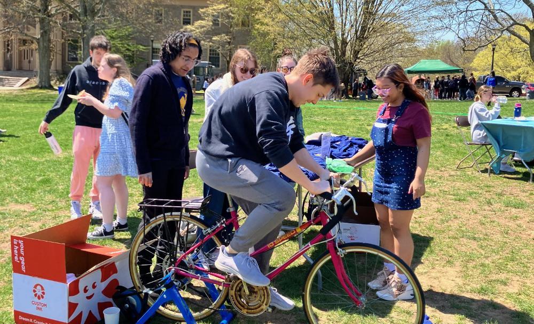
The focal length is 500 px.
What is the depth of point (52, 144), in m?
5.535
